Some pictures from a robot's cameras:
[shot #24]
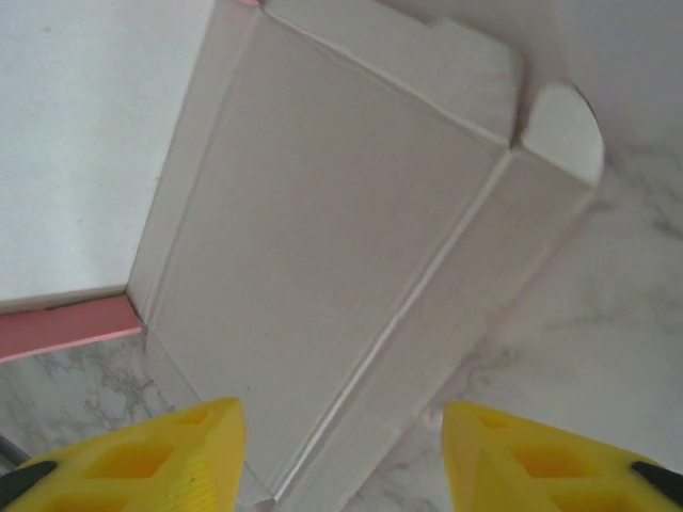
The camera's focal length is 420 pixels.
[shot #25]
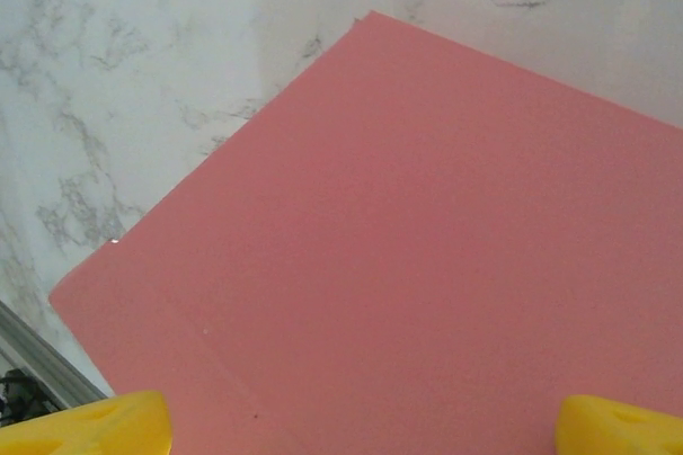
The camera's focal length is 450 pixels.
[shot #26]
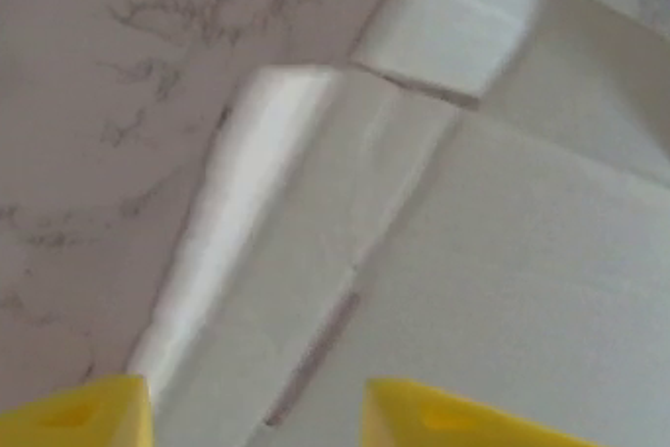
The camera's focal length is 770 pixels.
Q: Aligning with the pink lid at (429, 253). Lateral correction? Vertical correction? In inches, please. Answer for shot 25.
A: 0.7 in right, 0.7 in up
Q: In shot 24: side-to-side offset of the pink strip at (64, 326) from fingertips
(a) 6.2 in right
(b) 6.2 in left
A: b
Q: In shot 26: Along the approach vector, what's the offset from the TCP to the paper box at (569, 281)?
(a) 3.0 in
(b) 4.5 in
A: a
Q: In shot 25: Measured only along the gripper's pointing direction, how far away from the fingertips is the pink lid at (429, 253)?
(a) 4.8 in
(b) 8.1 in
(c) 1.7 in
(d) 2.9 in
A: c
